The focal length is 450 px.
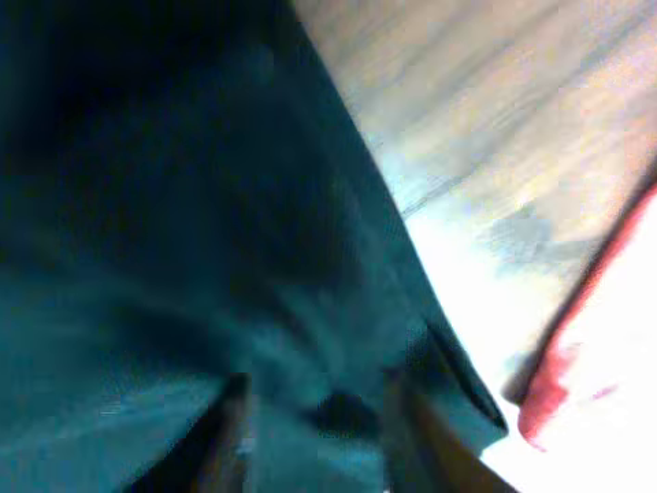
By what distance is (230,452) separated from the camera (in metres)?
0.077

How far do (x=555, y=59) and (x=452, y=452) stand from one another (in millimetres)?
79

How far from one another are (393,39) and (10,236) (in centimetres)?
8.4

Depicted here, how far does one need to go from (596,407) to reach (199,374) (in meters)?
0.111

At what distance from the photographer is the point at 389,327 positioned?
11.3 cm

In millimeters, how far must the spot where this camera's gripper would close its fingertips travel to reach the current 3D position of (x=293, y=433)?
34

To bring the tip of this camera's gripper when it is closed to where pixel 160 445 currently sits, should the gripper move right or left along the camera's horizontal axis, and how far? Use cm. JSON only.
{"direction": "left", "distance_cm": 4.0}

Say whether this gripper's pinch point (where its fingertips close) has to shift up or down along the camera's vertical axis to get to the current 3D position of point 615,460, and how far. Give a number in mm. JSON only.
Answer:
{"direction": "down", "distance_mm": 44}

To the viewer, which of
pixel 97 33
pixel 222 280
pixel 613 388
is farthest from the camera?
pixel 613 388

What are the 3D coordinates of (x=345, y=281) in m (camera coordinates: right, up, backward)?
(0.004, -0.008, -0.105)

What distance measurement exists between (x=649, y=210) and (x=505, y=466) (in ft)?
0.318

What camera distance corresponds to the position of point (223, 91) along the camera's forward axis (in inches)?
3.19

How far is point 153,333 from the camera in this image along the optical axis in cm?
10.0

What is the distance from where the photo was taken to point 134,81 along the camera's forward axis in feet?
0.256

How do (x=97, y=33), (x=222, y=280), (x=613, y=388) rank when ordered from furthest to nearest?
1. (x=613, y=388)
2. (x=222, y=280)
3. (x=97, y=33)

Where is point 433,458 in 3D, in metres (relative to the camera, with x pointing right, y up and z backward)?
(0.014, -0.029, -0.062)

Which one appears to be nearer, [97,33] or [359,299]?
[97,33]

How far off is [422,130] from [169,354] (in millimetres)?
76

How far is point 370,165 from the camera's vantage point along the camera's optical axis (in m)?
0.094

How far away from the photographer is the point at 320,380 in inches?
4.57

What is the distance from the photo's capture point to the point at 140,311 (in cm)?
9.8

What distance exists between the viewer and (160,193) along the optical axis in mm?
88

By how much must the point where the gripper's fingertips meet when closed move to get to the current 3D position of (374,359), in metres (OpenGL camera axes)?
(0.015, 0.005, -0.022)

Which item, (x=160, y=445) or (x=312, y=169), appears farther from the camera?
(x=160, y=445)

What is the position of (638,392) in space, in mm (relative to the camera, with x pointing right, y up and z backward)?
(89, -42, -129)

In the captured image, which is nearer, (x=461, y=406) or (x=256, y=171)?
(x=256, y=171)
